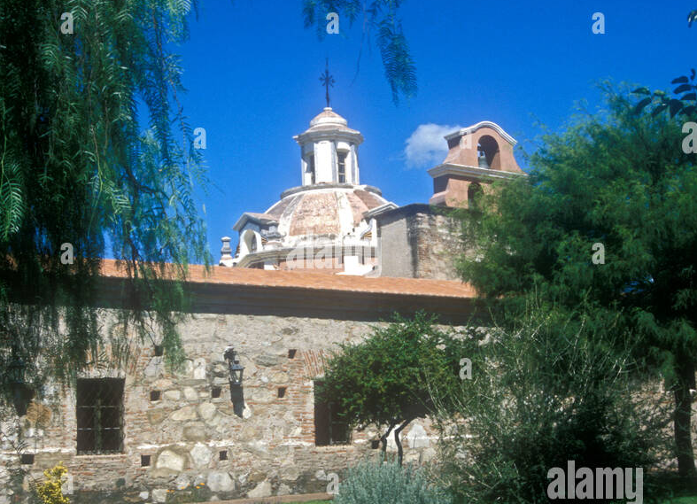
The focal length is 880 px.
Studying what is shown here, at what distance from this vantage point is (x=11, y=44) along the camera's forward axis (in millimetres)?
5023

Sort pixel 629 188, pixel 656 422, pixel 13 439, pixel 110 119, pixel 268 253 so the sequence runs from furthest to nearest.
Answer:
pixel 268 253 > pixel 629 188 > pixel 13 439 > pixel 656 422 > pixel 110 119

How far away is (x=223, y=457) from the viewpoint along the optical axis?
1528 cm

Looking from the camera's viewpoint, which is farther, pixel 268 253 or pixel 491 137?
pixel 268 253

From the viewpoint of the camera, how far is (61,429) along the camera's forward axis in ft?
45.3

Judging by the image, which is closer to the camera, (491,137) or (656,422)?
(656,422)

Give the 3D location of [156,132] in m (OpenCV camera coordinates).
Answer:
(-1.24, -0.77, 5.69)

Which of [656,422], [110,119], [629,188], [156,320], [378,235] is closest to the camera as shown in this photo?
[110,119]

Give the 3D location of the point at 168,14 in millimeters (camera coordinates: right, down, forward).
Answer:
(-1171, -1541, 5766)

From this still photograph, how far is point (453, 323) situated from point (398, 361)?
14.7 ft

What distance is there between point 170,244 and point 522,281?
1142 centimetres

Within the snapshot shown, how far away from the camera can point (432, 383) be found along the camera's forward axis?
12.8m

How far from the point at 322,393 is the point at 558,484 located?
8.54 meters

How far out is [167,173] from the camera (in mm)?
5796

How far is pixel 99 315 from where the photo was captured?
21.5 feet

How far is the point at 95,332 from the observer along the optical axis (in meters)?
6.01

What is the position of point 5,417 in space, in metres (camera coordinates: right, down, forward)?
(-2.24, 1.08, 5.64)

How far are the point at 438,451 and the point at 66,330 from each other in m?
3.80

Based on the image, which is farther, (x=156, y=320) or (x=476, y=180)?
(x=476, y=180)

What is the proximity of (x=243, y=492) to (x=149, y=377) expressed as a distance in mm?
2689

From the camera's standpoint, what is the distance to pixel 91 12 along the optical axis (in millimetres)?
5253

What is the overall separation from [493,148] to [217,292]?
14.2 m

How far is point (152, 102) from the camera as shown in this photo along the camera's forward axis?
18.8 ft
